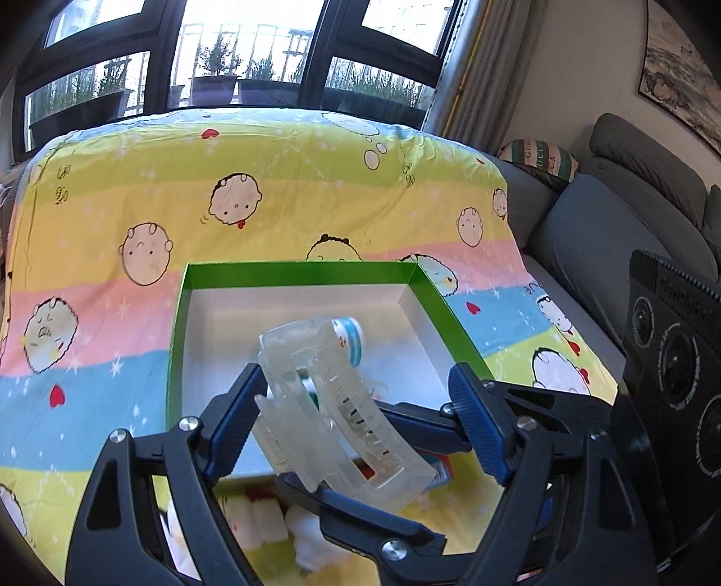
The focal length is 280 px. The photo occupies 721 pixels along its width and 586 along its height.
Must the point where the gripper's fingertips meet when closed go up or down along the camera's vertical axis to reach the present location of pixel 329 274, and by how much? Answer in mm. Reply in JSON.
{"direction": "up", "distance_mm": 58}

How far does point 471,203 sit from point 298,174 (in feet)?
1.182

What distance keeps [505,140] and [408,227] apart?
111.9 cm

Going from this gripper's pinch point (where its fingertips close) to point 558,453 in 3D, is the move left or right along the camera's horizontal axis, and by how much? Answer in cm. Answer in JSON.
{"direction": "right", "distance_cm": 6.1}

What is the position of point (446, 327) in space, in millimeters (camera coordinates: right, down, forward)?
(93, 35, 295)

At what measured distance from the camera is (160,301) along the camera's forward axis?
0.275 metres

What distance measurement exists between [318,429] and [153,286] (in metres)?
0.324

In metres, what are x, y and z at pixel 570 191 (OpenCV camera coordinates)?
(0.671, -0.336, 0.659)

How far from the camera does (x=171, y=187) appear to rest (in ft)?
0.901

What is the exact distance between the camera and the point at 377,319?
0.353 m

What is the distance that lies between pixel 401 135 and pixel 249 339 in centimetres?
46.9

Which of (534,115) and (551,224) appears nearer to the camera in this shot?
(551,224)

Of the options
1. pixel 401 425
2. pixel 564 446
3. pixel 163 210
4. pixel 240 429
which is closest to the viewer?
pixel 564 446

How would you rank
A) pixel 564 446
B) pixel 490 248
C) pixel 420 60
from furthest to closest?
pixel 420 60, pixel 490 248, pixel 564 446

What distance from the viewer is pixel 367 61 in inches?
31.22

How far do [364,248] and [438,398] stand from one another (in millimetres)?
275

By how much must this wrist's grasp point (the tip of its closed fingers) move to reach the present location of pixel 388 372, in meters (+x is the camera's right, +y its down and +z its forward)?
(0.029, 0.050, 0.167)

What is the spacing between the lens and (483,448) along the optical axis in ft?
0.242

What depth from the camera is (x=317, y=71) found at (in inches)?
29.90

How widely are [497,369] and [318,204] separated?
351 millimetres

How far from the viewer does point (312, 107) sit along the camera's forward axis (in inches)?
34.04

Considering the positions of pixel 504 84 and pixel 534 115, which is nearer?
pixel 504 84

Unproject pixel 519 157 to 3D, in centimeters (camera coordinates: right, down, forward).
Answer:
(58.8, -51.6, 81.6)

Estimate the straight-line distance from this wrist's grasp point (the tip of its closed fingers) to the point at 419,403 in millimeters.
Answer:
178

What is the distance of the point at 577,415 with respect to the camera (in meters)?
0.091

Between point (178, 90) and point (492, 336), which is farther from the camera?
point (178, 90)

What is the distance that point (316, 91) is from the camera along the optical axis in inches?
32.31
